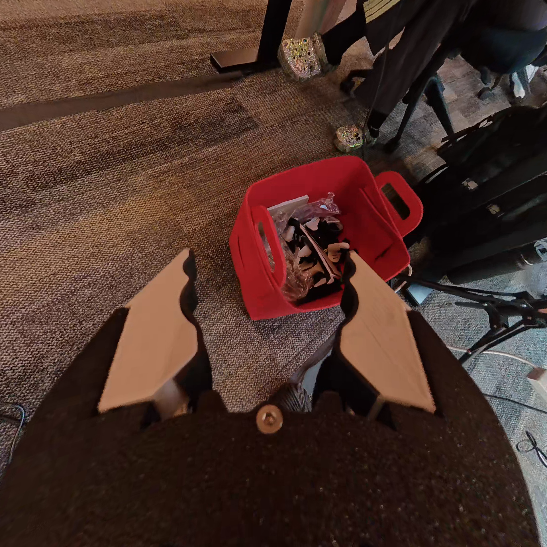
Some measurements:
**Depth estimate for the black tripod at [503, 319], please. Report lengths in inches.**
Around 21.6 in.

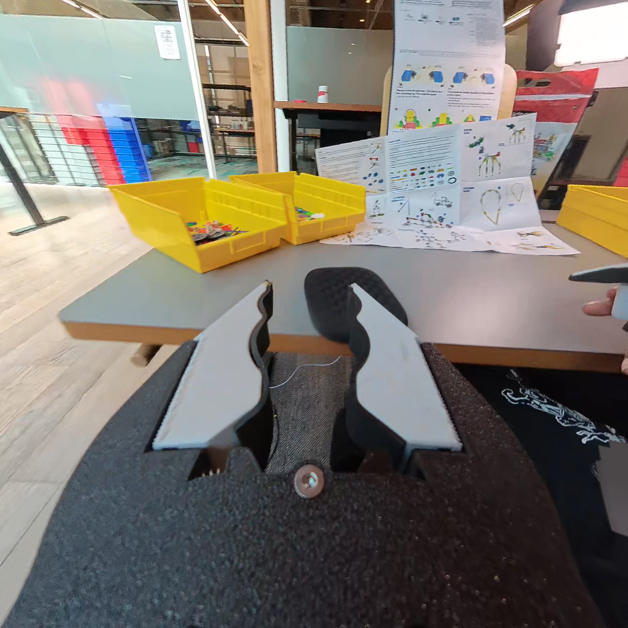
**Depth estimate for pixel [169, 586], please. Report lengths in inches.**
Around 1.6 in.

